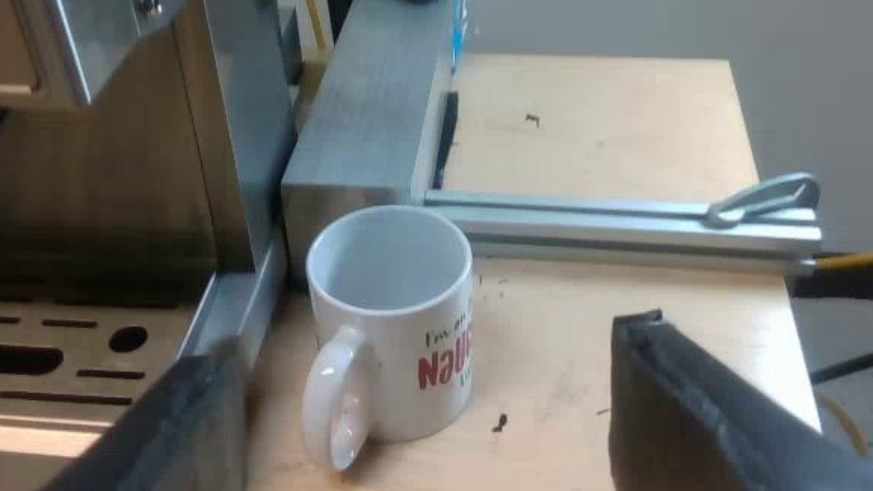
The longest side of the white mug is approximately 12.0 centimeters.
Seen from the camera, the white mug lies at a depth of 42.7 centimeters.
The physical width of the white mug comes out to 7.4 centimeters.
